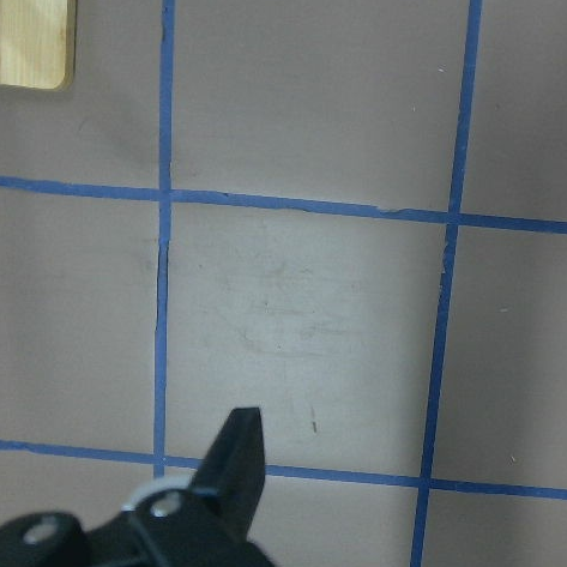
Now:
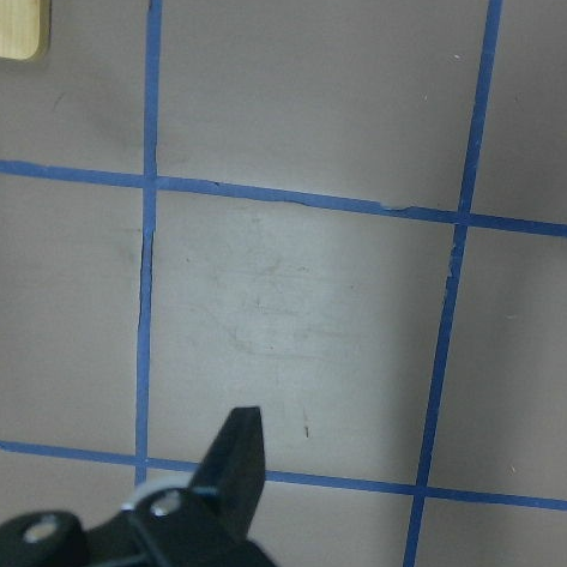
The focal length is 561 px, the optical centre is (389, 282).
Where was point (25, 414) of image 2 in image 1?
[51, 417]
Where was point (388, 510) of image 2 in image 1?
[394, 502]
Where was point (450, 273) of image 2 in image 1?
[443, 270]
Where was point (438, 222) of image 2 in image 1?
[430, 222]
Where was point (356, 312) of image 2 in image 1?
[357, 310]
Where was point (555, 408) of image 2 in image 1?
[551, 397]
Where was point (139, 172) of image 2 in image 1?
[155, 186]
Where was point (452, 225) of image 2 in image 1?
[443, 225]
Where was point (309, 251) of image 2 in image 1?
[312, 253]
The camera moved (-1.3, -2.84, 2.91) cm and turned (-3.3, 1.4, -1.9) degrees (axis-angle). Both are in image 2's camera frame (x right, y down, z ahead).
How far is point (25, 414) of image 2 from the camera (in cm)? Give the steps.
In image 1: (51, 417)
Lens distortion: small
With the camera's turn undone = (51, 417) rotated by (3.3, -1.4, 1.9) degrees = (32, 374)
Disparity in y = 374 - 414 = -40 px
Pixels from centre = 374 - 282 = 92 px
Depth = (focal length * move down - pixels from centre * move ahead) / disparity = (561 * (-2.84) - 92 * 2.91) / (-40) = (-1593.24 - 267.72) / (-40) = -1860.96 / (-40) = 46.5 cm
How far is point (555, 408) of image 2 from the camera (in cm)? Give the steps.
In image 1: (551, 397)
Lens distortion: small
With the camera's turn undone = (551, 397) rotated by (3.3, -1.4, 1.9) degrees = (531, 368)
Disparity in y = 368 - 408 = -40 px
Pixels from centre = 368 - 282 = 86 px
Depth = (focal length * move down - pixels from centre * move ahead) / disparity = (561 * (-2.84) - 86 * 2.91) / (-40) = (-1593.24 - 250.26) / (-40) = -1843.5 / (-40) = 46.1 cm
